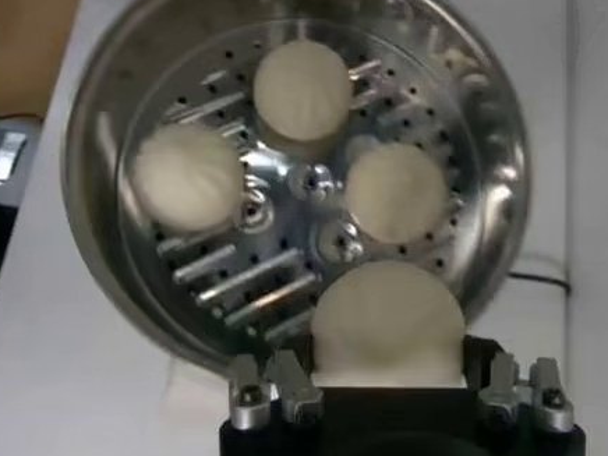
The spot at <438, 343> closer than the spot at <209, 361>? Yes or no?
yes
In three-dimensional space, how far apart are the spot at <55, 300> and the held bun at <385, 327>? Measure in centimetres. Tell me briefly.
About 39.1cm.
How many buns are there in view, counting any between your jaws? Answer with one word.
Four
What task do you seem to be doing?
Moving buns into or out of a steamer
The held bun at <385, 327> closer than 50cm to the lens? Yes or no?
yes
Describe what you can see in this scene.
A round, shiny metal steamer with holes and slots in its base sits on a white surface. Pale, round buns rest inside it, and another is between the jaws of your black and silver gripper at the bottom of the view. A dark cable is visible on the right.
